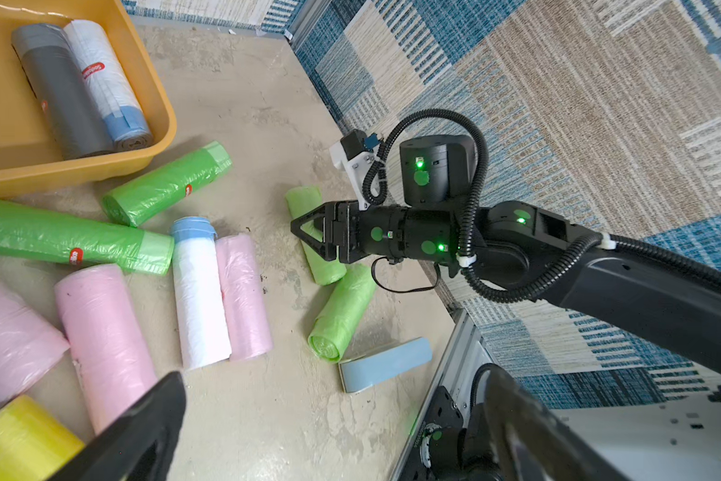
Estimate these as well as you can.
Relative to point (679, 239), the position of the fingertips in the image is lower.
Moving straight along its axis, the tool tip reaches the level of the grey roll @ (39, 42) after 28.3 centimeters.
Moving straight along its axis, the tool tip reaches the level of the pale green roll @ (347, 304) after 25.6 centimeters.
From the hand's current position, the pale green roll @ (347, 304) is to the right.
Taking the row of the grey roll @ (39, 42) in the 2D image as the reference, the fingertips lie below it.
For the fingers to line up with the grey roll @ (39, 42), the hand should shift 29.8 centimeters to the left.
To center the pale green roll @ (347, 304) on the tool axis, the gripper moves 1.4 centimeters to the right and 21.1 centimeters down.
